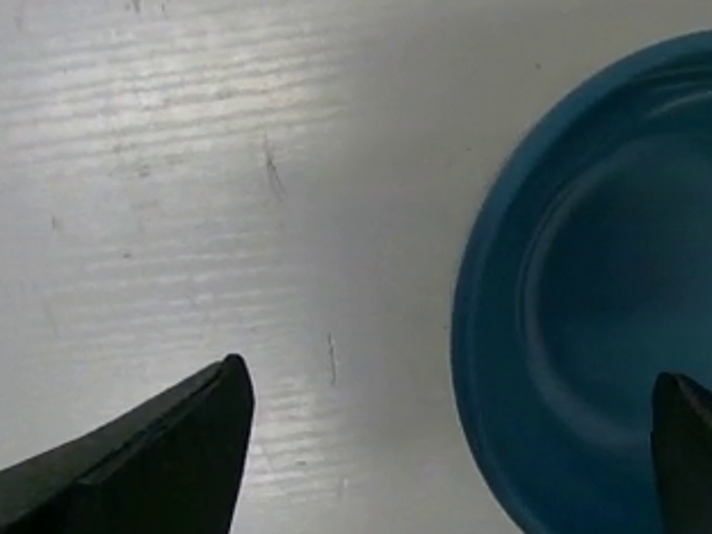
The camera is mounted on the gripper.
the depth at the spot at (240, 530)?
28.1cm
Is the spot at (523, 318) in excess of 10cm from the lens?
yes
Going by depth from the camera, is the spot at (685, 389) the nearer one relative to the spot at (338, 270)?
yes
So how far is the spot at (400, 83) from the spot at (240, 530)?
14.4cm
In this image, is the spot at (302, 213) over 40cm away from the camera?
no
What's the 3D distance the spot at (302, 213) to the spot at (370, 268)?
2.5cm
